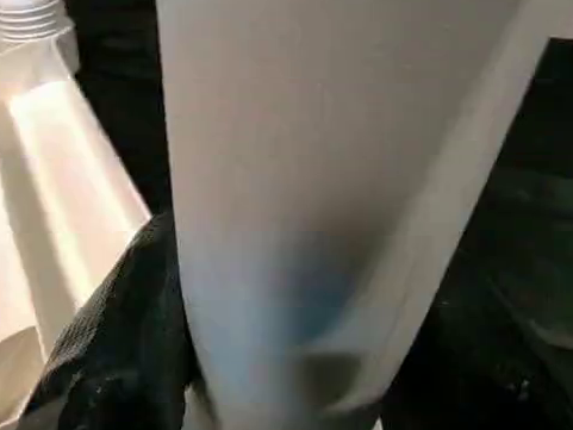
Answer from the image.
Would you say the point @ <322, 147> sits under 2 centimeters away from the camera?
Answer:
No.
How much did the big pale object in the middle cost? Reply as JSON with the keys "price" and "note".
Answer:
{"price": null, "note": "The photo can't show what it cost."}
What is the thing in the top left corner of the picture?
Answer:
A pale, ribbed piece like a screw thread
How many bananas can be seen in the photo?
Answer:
None
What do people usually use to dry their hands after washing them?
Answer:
A towel
